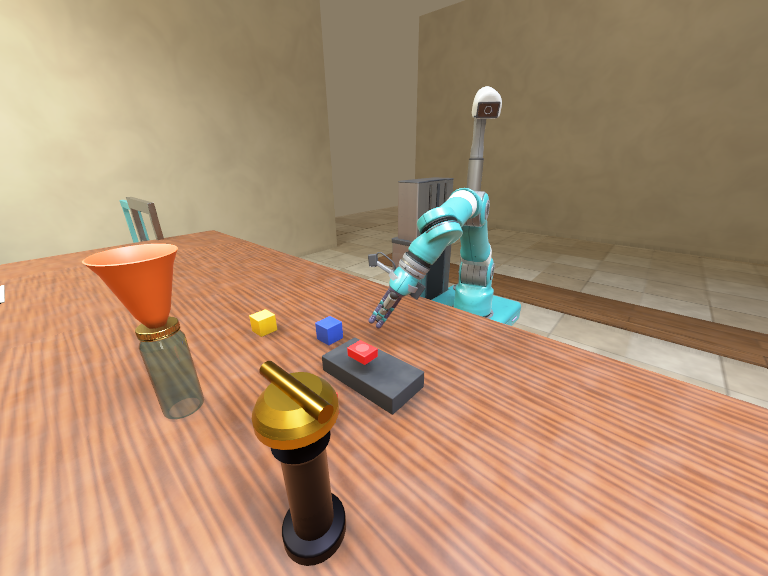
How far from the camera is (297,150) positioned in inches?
145.30

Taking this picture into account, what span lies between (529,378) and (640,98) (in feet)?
16.738

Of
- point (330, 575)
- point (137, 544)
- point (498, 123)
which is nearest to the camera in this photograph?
point (330, 575)

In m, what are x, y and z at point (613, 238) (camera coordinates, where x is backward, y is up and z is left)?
(-4.493, 0.718, -3.328)

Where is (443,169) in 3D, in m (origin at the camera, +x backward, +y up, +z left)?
(-5.918, 2.264, -1.137)

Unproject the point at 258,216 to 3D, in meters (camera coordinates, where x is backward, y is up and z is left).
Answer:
(-3.532, 0.815, 1.431)

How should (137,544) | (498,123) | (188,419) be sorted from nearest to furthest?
1. (137,544)
2. (188,419)
3. (498,123)

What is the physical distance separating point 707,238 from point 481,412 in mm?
5190

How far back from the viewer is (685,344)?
208.8 centimetres

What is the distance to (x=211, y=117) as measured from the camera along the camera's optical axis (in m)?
2.946

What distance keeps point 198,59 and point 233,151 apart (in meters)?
0.767

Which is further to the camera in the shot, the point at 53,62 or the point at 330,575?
the point at 53,62

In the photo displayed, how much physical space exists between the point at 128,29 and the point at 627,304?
4.593 metres

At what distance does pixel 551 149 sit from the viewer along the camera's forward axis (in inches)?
183.83

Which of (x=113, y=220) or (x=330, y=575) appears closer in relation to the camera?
(x=330, y=575)

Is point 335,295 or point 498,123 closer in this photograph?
point 335,295

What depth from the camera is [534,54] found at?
14.635 feet

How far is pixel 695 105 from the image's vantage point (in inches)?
141.90

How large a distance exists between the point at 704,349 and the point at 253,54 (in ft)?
14.711

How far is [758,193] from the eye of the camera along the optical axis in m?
3.491

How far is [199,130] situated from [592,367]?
3531 millimetres

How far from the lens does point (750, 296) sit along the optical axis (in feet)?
9.230

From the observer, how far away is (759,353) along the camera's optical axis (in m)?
1.985
